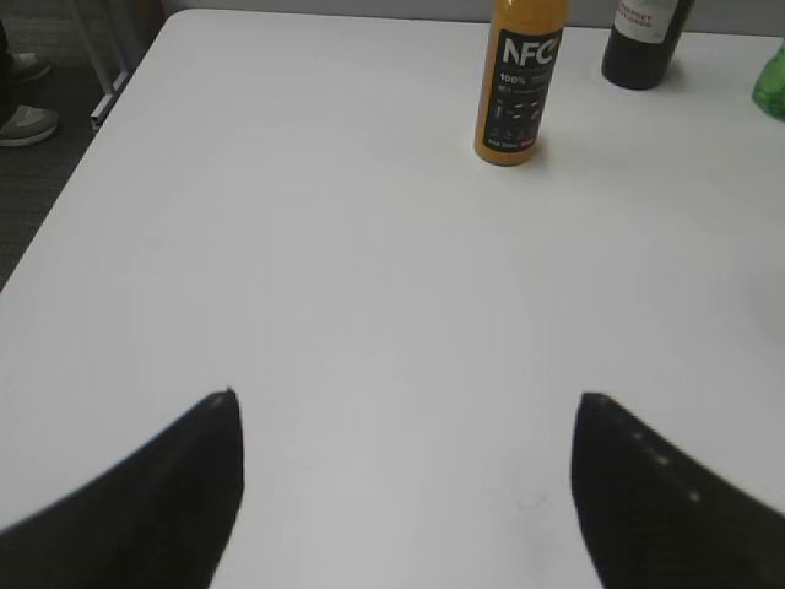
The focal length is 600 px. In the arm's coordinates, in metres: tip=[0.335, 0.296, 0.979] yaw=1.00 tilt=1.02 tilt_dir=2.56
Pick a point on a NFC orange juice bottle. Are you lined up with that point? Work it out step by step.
NFC orange juice bottle: at (524, 39)
Where the gripper would land if lowered straight down: below the picture
Offset right in the picture ≈ 0.088 m
Offset up in the picture ≈ 0.348 m
Picture right, in the arm's axes = (cos(yaw), sin(yaw)) = (cos(1.00), sin(1.00)) = (0.540, 0.841)
Picture up, in the arm's axes = (-sin(yaw), cos(yaw)) = (-0.841, 0.540)
Move = offset right · picture right + offset up · picture up = 0.088 · (0.540, 0.841) + 0.348 · (-0.841, 0.540) = (-0.245, 0.262) m
Goal = tip + move = (0.335, 0.296) + (-0.245, 0.262) = (0.090, 0.558) m
Distance to move = √((-0.245)² + 0.262²) = 0.359 m
Lined up (within 0.02 m)? 0.359 ≥ 0.02, so no
